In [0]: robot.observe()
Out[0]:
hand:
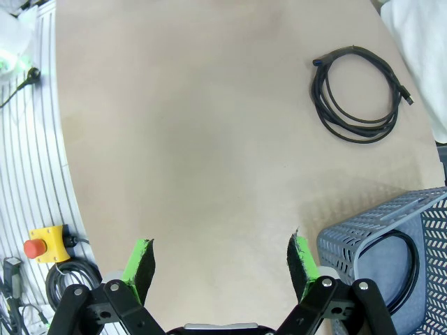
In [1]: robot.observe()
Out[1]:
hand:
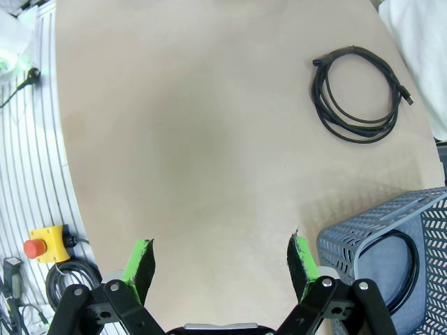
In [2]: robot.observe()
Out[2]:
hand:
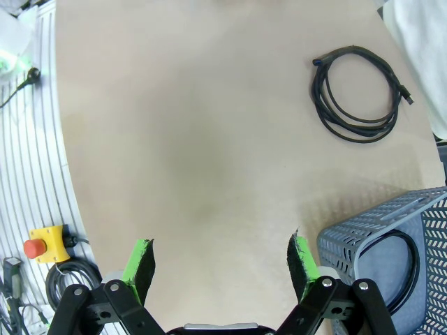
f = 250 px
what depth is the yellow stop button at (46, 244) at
roughly 15.7 inches
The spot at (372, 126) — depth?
roughly 12.8 inches
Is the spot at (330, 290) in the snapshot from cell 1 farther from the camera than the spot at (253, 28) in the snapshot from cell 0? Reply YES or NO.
NO
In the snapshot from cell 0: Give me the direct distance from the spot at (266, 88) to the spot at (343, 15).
roughly 8.7 inches
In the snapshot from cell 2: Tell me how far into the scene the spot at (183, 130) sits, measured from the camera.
roughly 13.0 inches
